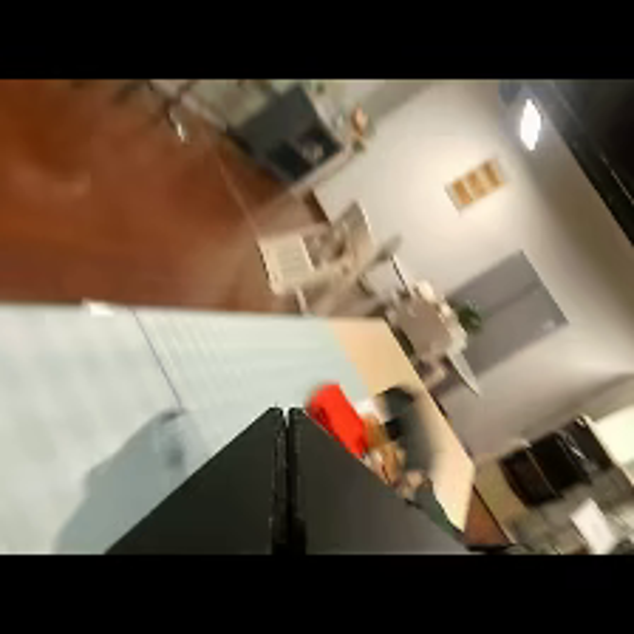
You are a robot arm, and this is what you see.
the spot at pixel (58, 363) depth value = 778 mm.
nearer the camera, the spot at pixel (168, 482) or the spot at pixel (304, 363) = The spot at pixel (168, 482).
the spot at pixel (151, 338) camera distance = 1014 mm.
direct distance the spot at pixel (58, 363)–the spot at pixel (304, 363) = 911 mm.
